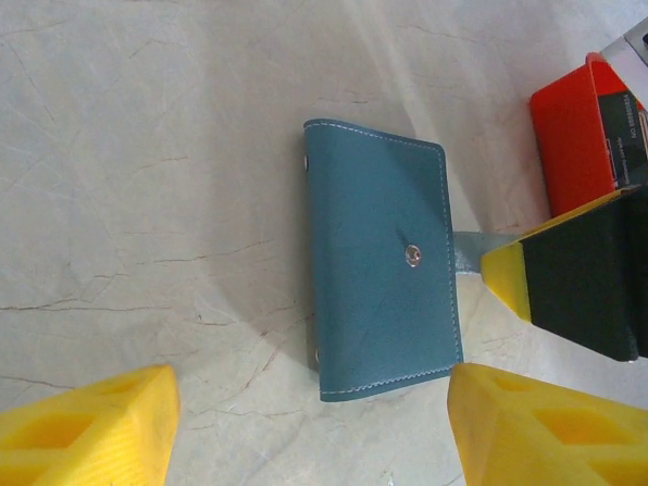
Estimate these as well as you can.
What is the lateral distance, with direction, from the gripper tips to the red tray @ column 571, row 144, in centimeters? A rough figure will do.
16cm to the right, roughly.
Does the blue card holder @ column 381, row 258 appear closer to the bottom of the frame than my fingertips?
No.
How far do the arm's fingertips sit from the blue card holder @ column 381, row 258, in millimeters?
Roughly 85mm.
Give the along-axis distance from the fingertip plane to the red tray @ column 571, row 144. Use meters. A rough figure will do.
0.18m from the fingertips.
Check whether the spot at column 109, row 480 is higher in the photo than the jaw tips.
No.
